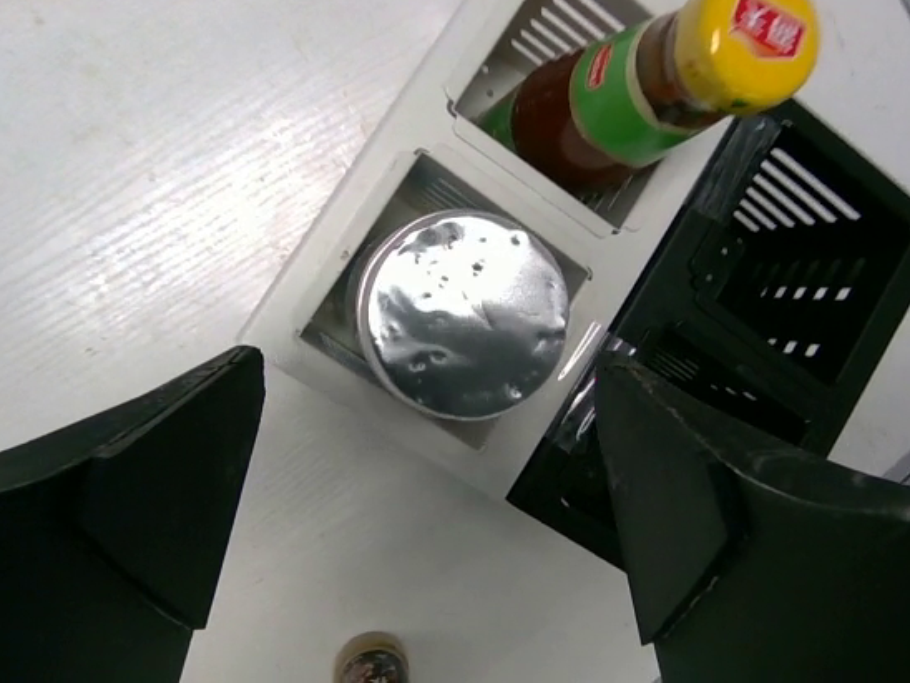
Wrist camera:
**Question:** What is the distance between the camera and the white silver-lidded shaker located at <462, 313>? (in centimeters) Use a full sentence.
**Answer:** In this image, the depth of the white silver-lidded shaker located at <462, 313> is roughly 17.5 cm.

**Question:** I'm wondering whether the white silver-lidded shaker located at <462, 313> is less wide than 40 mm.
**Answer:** no

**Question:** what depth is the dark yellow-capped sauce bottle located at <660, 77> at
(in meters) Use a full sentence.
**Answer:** The estimated depth of the dark yellow-capped sauce bottle located at <660, 77> from the camera is 0.165 m.

